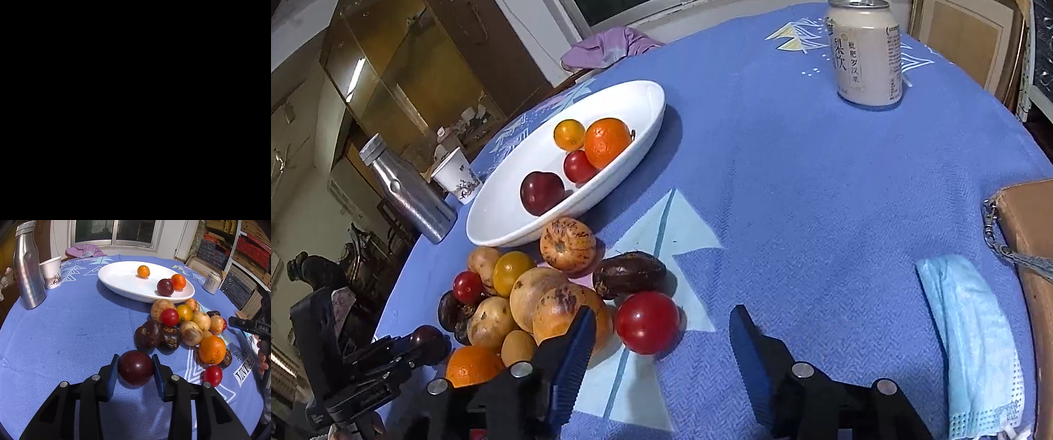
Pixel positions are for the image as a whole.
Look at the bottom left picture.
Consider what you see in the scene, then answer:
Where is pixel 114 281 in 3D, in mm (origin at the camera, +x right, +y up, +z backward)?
(-54, 125, -257)

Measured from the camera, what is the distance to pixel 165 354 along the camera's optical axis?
0.15 meters

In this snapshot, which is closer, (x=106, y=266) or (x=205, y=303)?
(x=106, y=266)

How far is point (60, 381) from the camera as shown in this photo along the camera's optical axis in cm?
9.7

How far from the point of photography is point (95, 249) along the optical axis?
77.5 cm

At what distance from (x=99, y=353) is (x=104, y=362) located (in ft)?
0.05

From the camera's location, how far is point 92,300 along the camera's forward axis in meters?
0.21

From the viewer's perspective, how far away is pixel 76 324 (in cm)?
16.0

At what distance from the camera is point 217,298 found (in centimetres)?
34.8

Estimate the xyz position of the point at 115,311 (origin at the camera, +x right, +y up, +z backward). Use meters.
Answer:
(-0.036, 0.035, -0.194)

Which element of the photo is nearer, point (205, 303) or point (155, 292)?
point (155, 292)

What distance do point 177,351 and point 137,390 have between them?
3.40 inches

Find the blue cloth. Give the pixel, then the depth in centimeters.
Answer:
(70, 327), 15.4 centimeters

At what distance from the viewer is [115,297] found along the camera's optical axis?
8.73 inches

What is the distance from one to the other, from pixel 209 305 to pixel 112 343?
1.077 ft

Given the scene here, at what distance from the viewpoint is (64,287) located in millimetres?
235

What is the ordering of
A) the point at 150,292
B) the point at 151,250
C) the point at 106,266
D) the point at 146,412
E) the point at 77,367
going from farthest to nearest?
the point at 151,250
the point at 106,266
the point at 150,292
the point at 77,367
the point at 146,412

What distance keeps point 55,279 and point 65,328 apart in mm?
186
